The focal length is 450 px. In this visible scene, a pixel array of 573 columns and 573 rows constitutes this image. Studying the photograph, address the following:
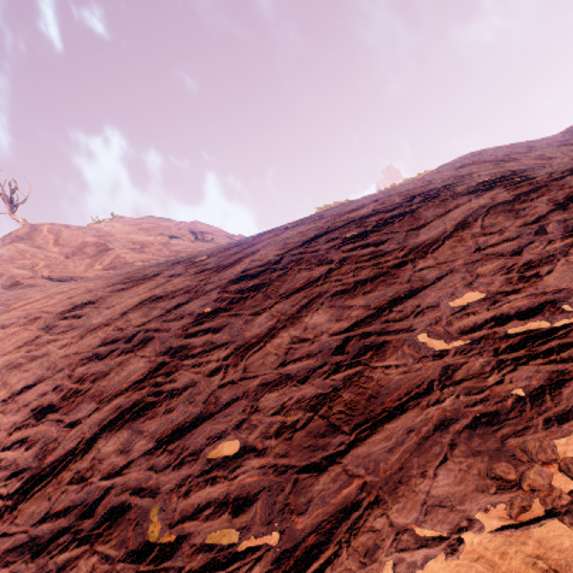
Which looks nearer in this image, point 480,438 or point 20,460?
point 480,438

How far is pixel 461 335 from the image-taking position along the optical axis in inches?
166

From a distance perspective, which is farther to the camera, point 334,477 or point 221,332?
point 221,332

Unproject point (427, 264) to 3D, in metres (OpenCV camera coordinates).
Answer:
(1.99, -0.30, 6.16)

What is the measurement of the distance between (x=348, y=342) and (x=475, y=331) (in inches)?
61.9

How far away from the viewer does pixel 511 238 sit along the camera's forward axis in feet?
18.7

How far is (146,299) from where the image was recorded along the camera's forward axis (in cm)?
1040

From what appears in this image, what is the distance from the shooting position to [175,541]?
370 cm

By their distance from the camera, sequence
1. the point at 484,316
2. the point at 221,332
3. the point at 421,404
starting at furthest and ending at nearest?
the point at 221,332, the point at 484,316, the point at 421,404

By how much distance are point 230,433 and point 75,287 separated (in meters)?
10.7

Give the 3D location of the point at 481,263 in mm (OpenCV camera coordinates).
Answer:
(2492, -293, 5497)

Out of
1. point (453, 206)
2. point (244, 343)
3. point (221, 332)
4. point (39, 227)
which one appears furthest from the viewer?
point (39, 227)

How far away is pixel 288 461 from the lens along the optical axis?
12.6 ft

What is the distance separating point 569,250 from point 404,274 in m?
2.12

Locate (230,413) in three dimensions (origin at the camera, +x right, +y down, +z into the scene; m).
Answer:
(-0.60, 1.43, 5.15)

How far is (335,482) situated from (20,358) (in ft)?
29.7

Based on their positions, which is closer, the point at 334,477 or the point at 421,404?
the point at 334,477

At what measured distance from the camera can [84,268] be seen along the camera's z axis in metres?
25.8

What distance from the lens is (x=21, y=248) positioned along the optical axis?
26.7 m

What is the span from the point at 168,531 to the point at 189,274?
7512 mm

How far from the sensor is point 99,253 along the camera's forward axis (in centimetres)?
2662

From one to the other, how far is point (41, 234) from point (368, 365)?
27.6 m

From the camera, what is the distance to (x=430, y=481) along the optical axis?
275 cm
